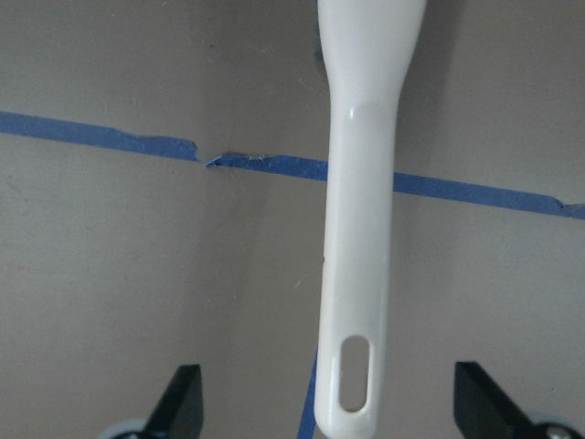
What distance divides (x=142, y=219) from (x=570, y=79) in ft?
0.719

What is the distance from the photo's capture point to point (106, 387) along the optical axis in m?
0.246

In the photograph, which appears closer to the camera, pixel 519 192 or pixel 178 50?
pixel 178 50

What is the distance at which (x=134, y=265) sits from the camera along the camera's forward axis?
22.2cm

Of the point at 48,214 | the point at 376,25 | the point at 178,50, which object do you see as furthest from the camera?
the point at 48,214

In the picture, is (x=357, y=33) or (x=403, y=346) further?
(x=403, y=346)

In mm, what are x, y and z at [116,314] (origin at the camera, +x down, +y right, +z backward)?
(51, -96, -231)

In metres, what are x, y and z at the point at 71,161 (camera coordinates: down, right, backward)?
(-0.029, -0.106, -0.203)

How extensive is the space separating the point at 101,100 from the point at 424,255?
17.8 centimetres

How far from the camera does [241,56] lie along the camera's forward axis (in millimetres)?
191

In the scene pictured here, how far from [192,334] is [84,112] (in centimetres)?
12.7

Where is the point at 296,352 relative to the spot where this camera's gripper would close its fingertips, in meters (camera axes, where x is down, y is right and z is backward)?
(0.018, -0.011, -0.084)

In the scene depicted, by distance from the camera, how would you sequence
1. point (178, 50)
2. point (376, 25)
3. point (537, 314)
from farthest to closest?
point (537, 314) → point (178, 50) → point (376, 25)

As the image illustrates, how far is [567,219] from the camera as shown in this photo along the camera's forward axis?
0.739ft

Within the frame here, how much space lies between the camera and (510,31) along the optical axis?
0.193m

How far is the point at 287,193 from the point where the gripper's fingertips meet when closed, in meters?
0.090

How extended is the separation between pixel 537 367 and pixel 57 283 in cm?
28.0

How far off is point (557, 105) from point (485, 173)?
45mm

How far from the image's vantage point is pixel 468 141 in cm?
20.9

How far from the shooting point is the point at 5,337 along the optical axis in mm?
232

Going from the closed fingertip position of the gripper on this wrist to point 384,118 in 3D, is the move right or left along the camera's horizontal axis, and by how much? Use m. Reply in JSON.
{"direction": "right", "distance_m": 0.019}

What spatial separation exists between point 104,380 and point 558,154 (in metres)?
0.275

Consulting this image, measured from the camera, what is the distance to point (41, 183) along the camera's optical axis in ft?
0.673

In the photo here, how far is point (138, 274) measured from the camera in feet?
0.734

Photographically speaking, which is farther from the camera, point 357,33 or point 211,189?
point 211,189

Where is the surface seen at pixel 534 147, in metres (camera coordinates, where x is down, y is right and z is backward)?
(-0.037, 0.120, -0.211)

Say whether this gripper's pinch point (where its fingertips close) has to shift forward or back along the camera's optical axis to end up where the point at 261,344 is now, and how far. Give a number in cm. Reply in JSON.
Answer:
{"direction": "forward", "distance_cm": 8.1}
